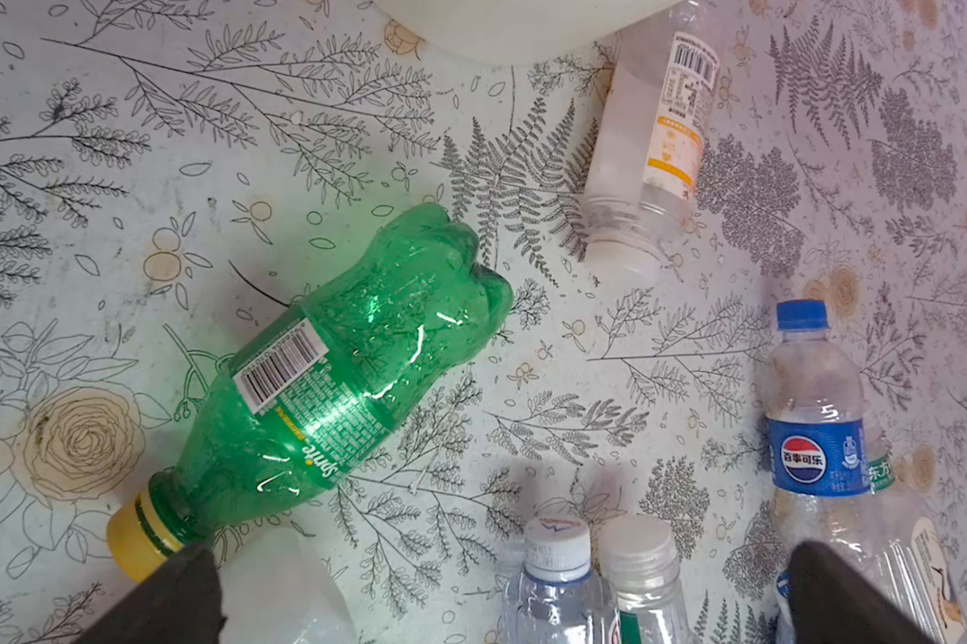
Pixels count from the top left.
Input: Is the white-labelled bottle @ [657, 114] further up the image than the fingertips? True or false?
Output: true
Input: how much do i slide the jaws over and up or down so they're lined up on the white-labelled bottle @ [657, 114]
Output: right by 3.2 in, up by 0.2 in
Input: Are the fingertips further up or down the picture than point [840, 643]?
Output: up
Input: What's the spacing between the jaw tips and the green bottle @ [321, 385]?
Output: ~5.0 in
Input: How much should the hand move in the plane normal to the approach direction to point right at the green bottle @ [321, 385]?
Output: left by 2.5 in, down by 1.8 in
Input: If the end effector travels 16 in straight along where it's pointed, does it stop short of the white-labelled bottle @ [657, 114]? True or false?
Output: false
